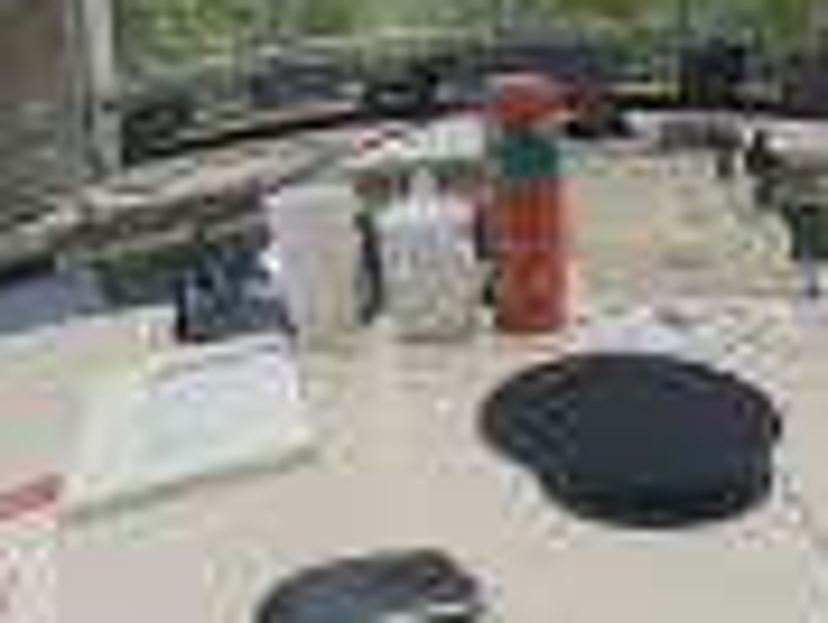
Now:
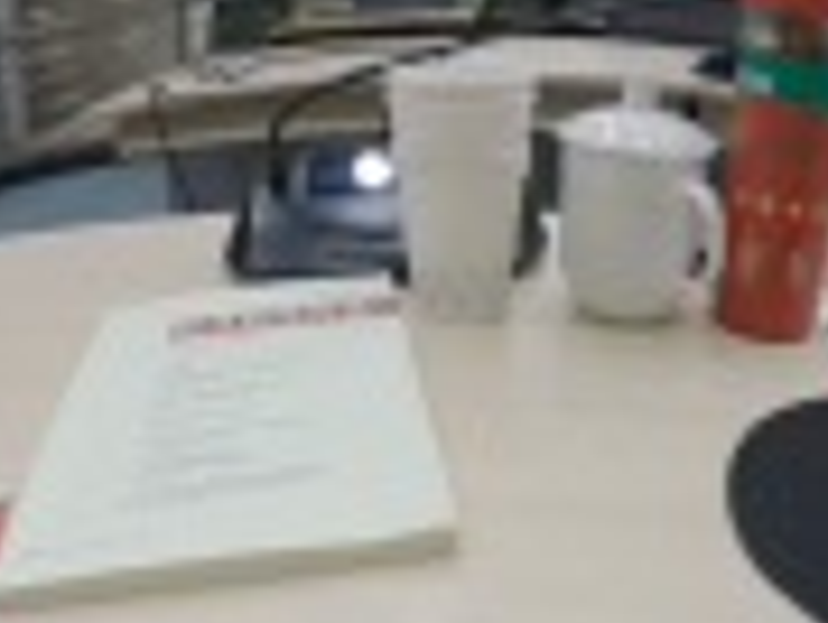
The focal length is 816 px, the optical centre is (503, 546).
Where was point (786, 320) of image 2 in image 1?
[541, 318]
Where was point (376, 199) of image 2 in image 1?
[273, 280]
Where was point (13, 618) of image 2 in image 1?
[76, 522]
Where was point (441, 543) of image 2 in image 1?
[310, 455]
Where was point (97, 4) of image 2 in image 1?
[7, 123]
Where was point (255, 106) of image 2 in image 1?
[172, 216]
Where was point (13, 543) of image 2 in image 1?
[73, 487]
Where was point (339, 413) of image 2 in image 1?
[254, 405]
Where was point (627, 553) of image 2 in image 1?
[415, 448]
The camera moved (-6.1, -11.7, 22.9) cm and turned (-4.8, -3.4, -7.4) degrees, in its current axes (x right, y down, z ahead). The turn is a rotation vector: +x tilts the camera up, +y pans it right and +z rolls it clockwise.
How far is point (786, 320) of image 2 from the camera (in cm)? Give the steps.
Match in image 1: (541, 318)
Lens distortion: too large to triangulate
Estimated depth ≈ 43.0 cm
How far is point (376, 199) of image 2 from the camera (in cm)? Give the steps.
Match in image 1: (273, 280)
Lens distortion: too large to triangulate
Estimated depth ≈ 52.1 cm
